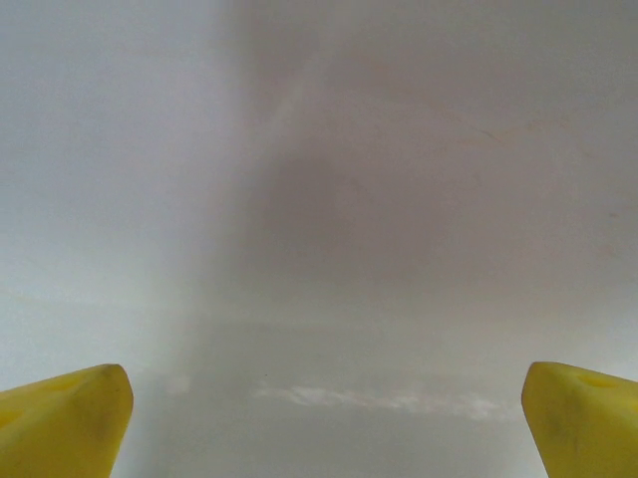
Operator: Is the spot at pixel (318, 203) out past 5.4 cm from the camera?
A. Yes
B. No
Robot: A.
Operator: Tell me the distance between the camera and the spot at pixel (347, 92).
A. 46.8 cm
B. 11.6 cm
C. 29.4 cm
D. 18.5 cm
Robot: B.
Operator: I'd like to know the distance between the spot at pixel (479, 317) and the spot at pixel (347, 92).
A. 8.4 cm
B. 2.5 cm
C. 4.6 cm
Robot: A.
